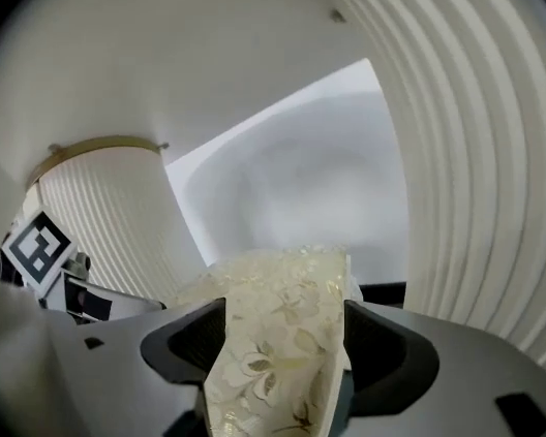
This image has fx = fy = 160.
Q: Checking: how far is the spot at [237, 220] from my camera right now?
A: ~62.2 cm.
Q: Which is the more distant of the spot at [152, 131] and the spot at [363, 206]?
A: The spot at [363, 206].
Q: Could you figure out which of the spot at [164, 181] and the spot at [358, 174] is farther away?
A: The spot at [358, 174].
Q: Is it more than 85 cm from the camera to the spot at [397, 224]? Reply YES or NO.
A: NO.
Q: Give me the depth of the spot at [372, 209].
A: ~40.4 cm.
